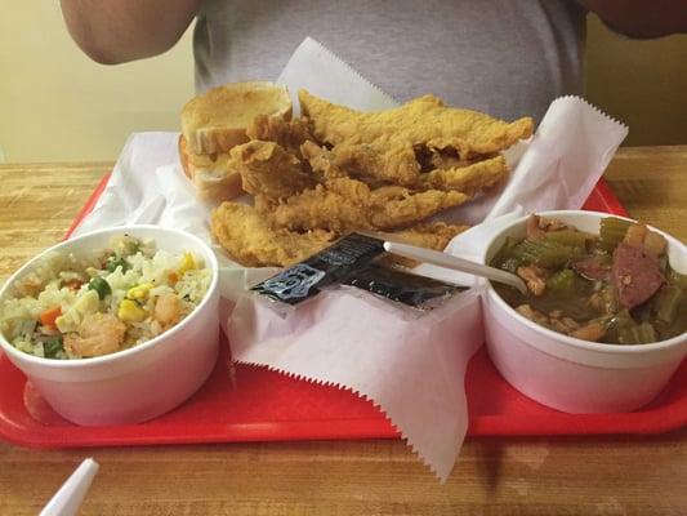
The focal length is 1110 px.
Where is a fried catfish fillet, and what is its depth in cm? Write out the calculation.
Pixel: (414, 125)
Edge pixels: (303, 112), (530, 133)
Size in the image = sqrt((530 - 303)**2 + (133 - 112)**2) = 228 px
Actual size ~ 16.0 cm
Depth = focal length * actual size / size in the image = 1110 * 16.0 / 228 = 77.9 cm
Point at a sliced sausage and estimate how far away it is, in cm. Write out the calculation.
Pixel: (636, 275)
Edge pixels: (627, 244), (641, 303)
Size in the image = sqrt((641 - 627)**2 + (303 - 244)**2) = 61 px
Actual size ~ 3.4 cm
Depth = focal length * actual size / size in the image = 1110 * 3.4 / 61 = 61.9 cm
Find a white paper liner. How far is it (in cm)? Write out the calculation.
Pixel: (342, 314)
Edge pixels: (75, 232), (585, 198)
Size in the image = sqrt((585 - 75)**2 + (232 - 198)**2) = 511 px
Actual size ~ 30.1 cm
Depth = focal length * actual size / size in the image = 1110 * 30.1 / 511 = 65.4 cm
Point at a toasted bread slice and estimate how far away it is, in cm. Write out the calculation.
Pixel: (230, 114)
Edge pixels: (183, 134), (286, 89)
Size in the image = sqrt((286 - 183)**2 + (134 - 89)**2) = 112 px
Actual size ~ 8.5 cm
Depth = focal length * actual size / size in the image = 1110 * 8.5 / 112 = 84.2 cm
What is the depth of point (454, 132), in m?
0.78
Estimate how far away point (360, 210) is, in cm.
73.0
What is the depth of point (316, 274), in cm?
64.8
